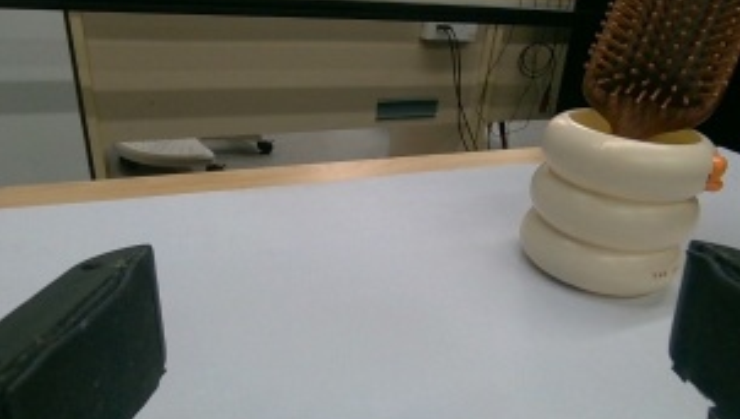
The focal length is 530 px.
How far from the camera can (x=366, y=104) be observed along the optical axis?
162.7 cm

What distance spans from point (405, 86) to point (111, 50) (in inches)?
32.19

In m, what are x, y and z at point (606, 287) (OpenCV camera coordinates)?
(0.146, 0.049, 0.328)

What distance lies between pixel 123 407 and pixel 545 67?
191.7 centimetres

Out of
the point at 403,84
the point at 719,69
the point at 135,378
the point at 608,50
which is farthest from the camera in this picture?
the point at 403,84

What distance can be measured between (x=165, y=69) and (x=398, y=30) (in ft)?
2.150

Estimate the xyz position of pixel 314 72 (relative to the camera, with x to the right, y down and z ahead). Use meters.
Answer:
(-0.157, -0.388, 1.522)

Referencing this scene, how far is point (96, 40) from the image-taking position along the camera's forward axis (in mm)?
1260

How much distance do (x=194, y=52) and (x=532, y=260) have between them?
1231mm

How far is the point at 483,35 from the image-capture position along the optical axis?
65.80 inches

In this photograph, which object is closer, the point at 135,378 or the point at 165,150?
the point at 135,378

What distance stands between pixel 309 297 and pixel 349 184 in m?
0.176

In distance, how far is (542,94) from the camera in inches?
73.32

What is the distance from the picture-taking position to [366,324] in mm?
291

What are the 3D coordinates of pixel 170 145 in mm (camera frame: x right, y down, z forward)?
(-730, -232, 1938)

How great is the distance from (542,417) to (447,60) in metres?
1.533

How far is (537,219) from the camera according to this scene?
356 millimetres

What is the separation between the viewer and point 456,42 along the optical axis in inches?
64.84

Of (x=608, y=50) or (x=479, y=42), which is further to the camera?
(x=479, y=42)

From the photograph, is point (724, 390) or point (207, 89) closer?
point (724, 390)

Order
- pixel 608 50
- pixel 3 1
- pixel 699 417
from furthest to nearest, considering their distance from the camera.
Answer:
1. pixel 3 1
2. pixel 608 50
3. pixel 699 417

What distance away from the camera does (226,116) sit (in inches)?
57.95

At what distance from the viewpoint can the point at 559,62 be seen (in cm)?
182.8
